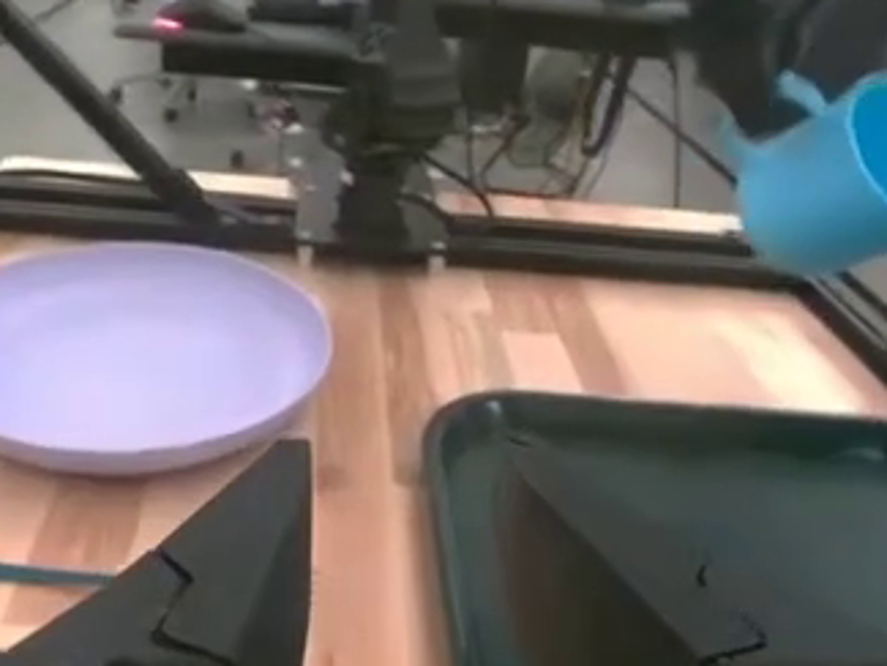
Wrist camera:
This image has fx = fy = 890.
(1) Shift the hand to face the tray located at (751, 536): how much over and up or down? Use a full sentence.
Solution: The horizontal and vertical correction to target the tray located at (751, 536) is 0.218 m right and 0.215 m down.
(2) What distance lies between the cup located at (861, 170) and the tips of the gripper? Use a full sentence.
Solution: The distance from the fingertips to the cup located at (861, 170) is 0.385 m.
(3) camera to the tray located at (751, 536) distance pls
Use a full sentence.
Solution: Seen from the camera, the tray located at (751, 536) lies at a depth of 0.466 m.
